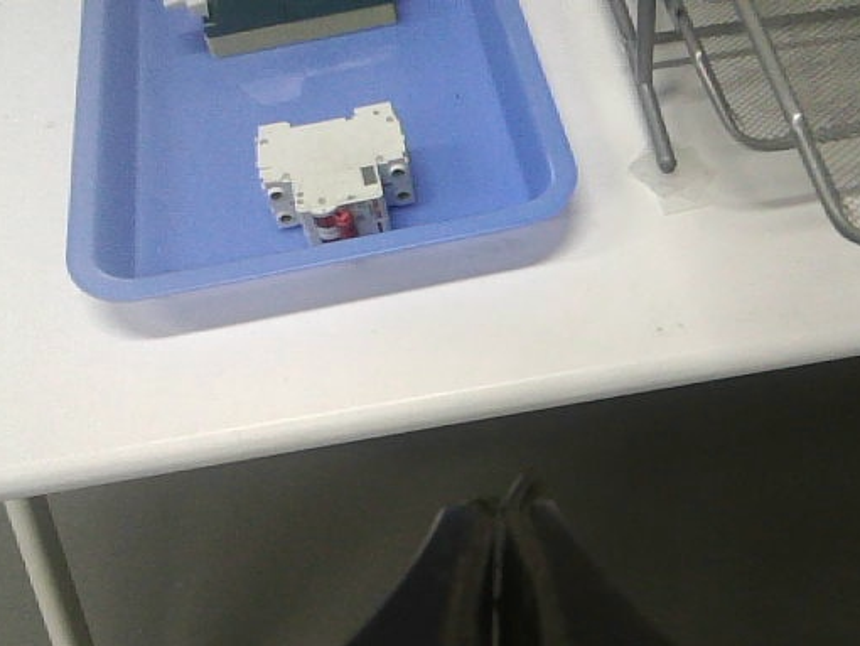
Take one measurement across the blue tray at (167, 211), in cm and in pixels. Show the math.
Real size ≈ 26.5 cm
Edge pixels: (75, 150), (569, 150)
Apparent size = 569 - 75 = 494 px
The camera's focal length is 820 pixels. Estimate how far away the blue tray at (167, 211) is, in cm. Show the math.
Distance from the camera = focal length * real size / apparent size = 820 * 26.5 / 494 = 44.0 cm
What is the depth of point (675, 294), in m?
0.421
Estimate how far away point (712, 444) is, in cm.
116.3
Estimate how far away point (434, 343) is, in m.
0.412
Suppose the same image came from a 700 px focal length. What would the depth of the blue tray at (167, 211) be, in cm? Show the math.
Distance from the camera = focal length * real size / apparent size = 700 * 26.5 / 494 = 37.6 cm
